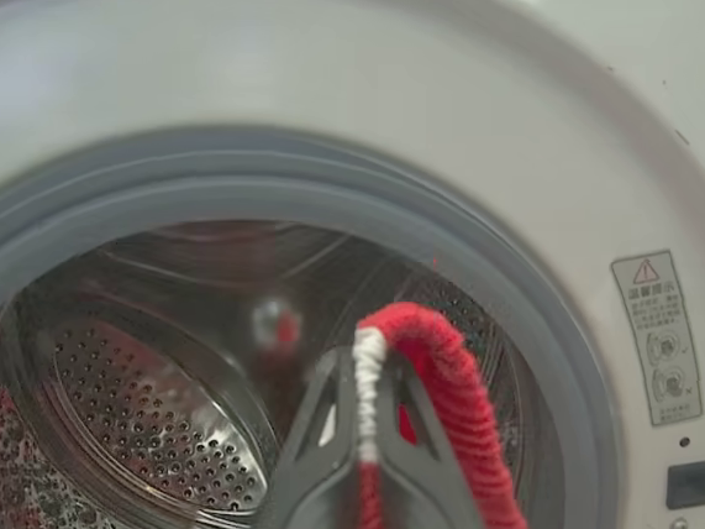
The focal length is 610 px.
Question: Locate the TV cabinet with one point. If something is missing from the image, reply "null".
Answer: null

